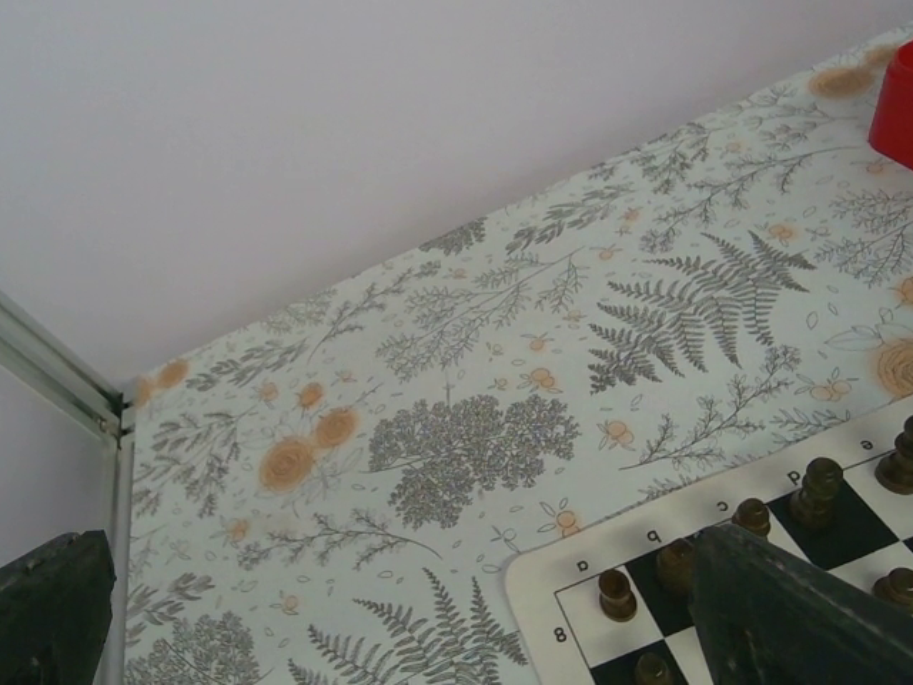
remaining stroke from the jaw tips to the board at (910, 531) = 14.1 centimeters.
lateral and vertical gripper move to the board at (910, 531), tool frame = Right 22.8 centimeters, down 11.9 centimeters.
